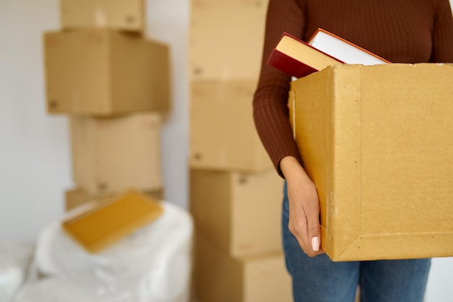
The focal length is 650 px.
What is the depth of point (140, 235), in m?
2.02
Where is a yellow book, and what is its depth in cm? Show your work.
Position in the image: (111, 219)
Edges: (69, 235), (158, 203)
Size in the image = √((158 − 69)² + (235 − 203)²) = 95 px
True size ≈ 29.4 cm
Distance = focal length × true size / size in the image = 650 × 29.4 / 95 = 201.2 cm
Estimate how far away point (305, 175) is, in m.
1.03
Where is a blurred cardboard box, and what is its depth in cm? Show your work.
Position in the image: (105, 72)
Edges: (45, 68), (168, 78)
Size in the image = √((168 − 45)² + (78 − 68)²) = 123 px
True size ≈ 43.8 cm
Distance = focal length × true size / size in the image = 650 × 43.8 / 123 = 231.5 cm
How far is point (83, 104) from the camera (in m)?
2.27
